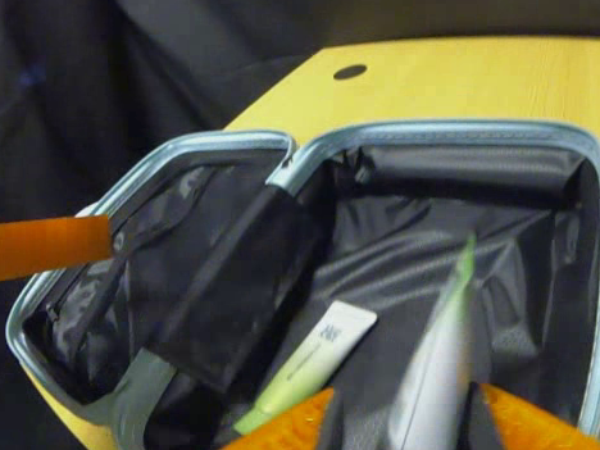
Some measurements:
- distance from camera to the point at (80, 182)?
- Roughly 80.4 cm.
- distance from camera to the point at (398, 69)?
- Roughly 56.9 cm.
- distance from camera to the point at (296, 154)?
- Roughly 32.9 cm.
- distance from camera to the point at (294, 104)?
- Roughly 60.2 cm.
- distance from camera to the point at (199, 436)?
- Roughly 24.2 cm.
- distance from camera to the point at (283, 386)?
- Roughly 24.4 cm.
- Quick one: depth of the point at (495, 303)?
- About 23.8 cm.
